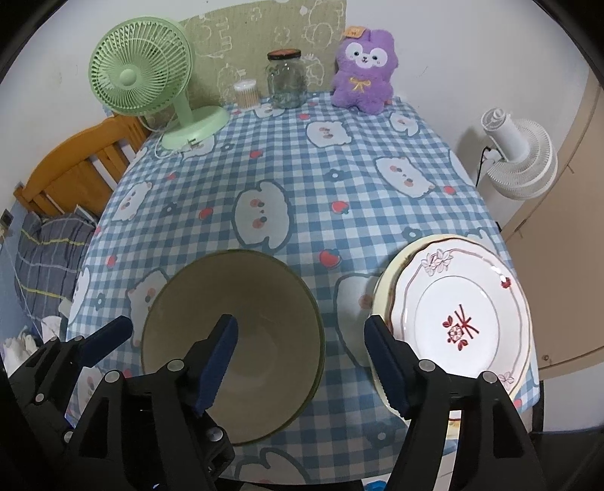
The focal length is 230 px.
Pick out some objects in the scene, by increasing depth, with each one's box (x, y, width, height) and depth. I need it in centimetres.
- white floral plate: [372, 235, 160, 164], 19.4 cm
- beige round plate: [370, 234, 160, 205], 19.5 cm
- glass jar: [266, 49, 41, 60], 36.1 cm
- cotton swab container: [233, 79, 28, 31], 42.0 cm

